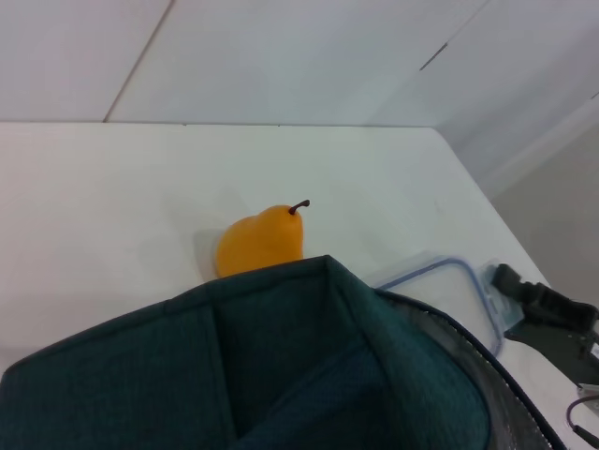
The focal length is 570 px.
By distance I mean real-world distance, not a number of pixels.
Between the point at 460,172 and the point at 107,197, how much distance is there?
0.579m

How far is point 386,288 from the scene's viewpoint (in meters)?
0.586

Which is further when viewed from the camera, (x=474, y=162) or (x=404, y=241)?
(x=474, y=162)

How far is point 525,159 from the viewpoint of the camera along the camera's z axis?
4.626 feet

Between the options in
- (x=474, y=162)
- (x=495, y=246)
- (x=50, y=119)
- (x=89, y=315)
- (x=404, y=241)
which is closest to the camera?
(x=89, y=315)

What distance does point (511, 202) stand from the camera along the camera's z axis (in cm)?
161.5

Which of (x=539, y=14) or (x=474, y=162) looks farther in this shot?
(x=474, y=162)

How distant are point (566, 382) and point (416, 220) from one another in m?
0.272

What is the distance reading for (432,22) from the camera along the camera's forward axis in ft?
1.947

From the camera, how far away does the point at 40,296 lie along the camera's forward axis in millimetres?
358

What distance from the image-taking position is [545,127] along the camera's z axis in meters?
1.227

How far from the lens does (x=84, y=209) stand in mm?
414

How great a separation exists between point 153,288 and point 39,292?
0.078m

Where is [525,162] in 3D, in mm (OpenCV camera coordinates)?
(576, -163, 1431)

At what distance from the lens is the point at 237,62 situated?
1.599 ft

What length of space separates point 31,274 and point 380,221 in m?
0.391

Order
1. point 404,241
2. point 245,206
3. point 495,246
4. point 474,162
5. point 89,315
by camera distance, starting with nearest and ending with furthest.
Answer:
point 89,315 → point 245,206 → point 404,241 → point 495,246 → point 474,162

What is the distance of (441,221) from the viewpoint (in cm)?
73.7

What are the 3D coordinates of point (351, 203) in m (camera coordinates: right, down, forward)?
(0.064, -0.027, 0.633)

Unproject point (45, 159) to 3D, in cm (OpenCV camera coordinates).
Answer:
(-18.0, -4.9, 41.7)

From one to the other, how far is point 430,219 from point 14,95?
495mm

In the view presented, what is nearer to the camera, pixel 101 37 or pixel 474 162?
pixel 101 37

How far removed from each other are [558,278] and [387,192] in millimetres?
1059
